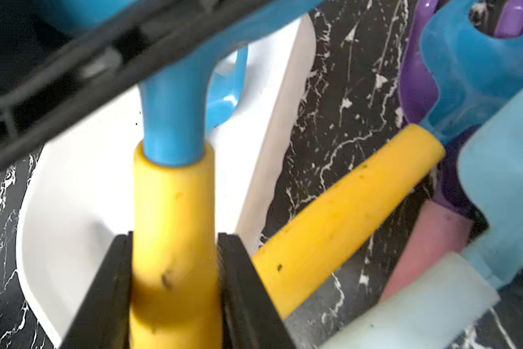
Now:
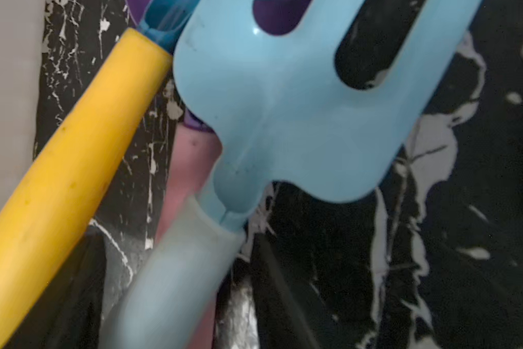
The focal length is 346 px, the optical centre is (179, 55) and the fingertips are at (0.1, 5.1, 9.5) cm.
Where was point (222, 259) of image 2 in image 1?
[484, 304]
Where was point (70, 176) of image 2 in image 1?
[366, 209]
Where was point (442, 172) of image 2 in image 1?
out of view
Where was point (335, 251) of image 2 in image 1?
out of view
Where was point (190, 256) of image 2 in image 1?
[461, 292]
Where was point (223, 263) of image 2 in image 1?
[483, 307]
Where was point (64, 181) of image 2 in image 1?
[362, 211]
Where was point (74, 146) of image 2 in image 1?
[369, 190]
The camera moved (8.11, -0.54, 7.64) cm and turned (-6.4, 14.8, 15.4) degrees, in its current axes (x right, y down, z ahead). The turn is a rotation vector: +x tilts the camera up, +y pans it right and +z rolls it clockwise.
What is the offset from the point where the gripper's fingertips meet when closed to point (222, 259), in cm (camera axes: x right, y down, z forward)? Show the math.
In image 1: (484, 304)
Lens distortion: small
With the camera's turn undone = (484, 304) rotated by (6.4, -14.8, -15.4) degrees = (378, 156)
Parallax in x = 378 - 222 = 156 px
Pixels from centre = 378 - 179 = 199 px
Depth = (focal length × move right - pixels from centre × move ahead) / parallax = (346 × 8.11 - 199 × 7.64) / 156 = (2806.06 - 1520.36) / 156 = 1285.7 / 156 = 8.2 cm
Right of the camera ≈ 1.0 cm
Down from the camera ≈ 4.6 cm
Offset = (right, down, depth) - fingertips = (1.0, 4.6, 8.2) - (0.1, 5.1, 9.5) = (0.9, -0.5, -1.3) cm
Would the fingertips close on that exact spot? yes
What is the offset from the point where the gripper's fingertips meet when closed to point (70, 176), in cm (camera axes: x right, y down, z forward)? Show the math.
In image 1: (366, 209)
Lens distortion: small
With the camera's turn undone = (366, 209) rotated by (6.4, -14.8, -15.4) degrees = (283, 116)
Parallax in x = 283 - 70 = 213 px
Pixels from centre = 283 - 179 = 104 px
Depth = (focal length × move right - pixels from centre × move ahead) / parallax = (346 × 8.11 - 104 × 7.64) / 213 = (2806.06 - 794.56) / 213 = 2011.5 / 213 = 9.4 cm
Right of the camera ≈ -3.0 cm
Down from the camera ≈ 3.1 cm
Offset = (right, down, depth) - fingertips = (-3.0, 3.1, 9.4) - (0.1, 5.1, 9.5) = (-3.1, -2.0, -0.1) cm
Would the fingertips close on that exact spot? maybe
